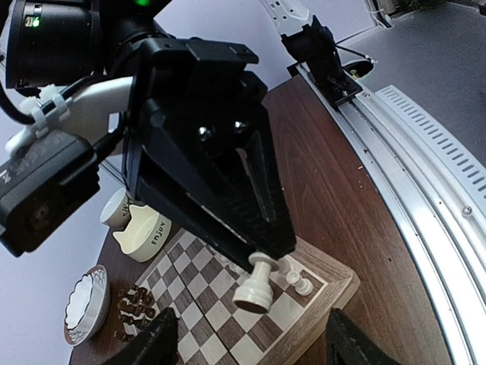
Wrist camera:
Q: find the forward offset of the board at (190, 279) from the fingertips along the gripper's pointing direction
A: 18.9cm more.
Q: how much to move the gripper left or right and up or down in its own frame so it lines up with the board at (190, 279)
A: The gripper should go 8.6cm to the left and 16.3cm down.
